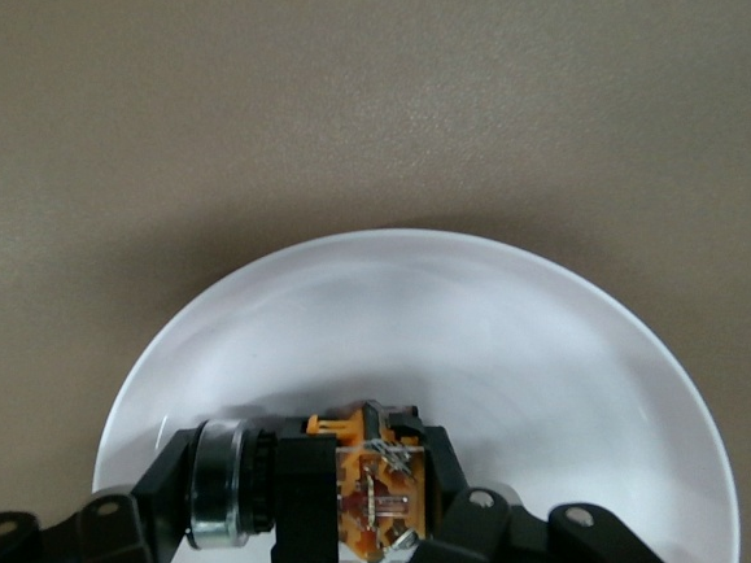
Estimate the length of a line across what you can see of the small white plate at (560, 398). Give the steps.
Actual span ≈ 15.8 cm
Edge pixels: (151, 344), (713, 424)
Span in the image = √((713 - 151)² + (424 - 344)²) = 568 px
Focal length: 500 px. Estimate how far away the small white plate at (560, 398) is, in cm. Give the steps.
Distance from the camera = focal length × actual span / span in the image = 500 × 15.8 / 568 = 13.9 cm
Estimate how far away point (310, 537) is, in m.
0.134
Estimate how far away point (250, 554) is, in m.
0.166
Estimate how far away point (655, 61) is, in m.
0.139
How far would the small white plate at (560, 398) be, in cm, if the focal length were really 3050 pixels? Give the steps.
Distance from the camera = focal length × actual span / span in the image = 3050 × 15.8 / 568 = 84.8 cm
